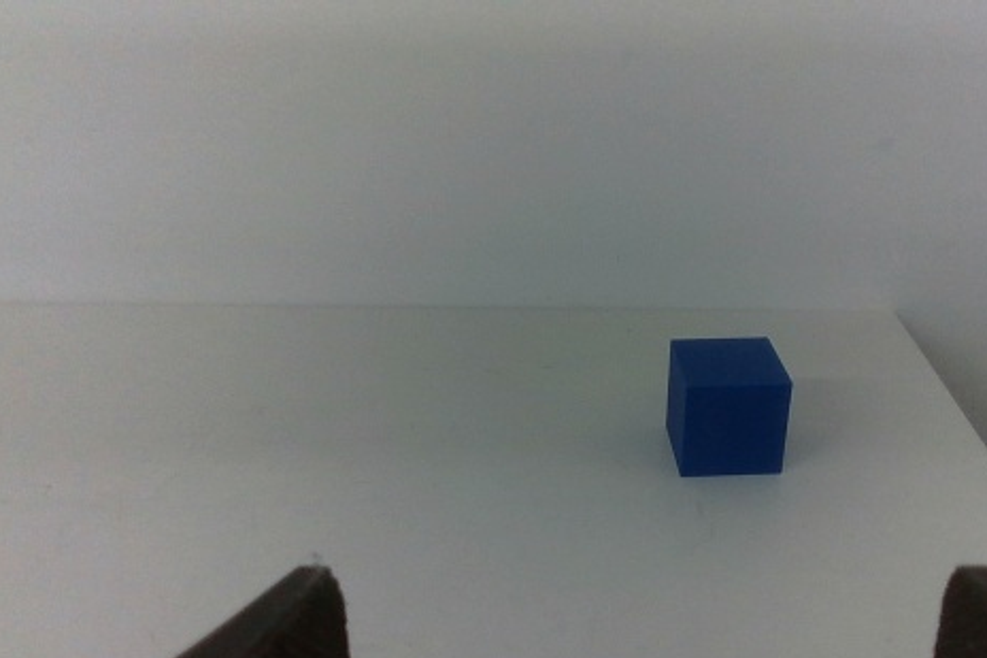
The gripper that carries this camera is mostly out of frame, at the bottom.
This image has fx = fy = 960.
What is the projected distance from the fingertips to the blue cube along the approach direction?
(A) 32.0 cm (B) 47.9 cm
A
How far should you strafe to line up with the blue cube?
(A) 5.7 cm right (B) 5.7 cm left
A
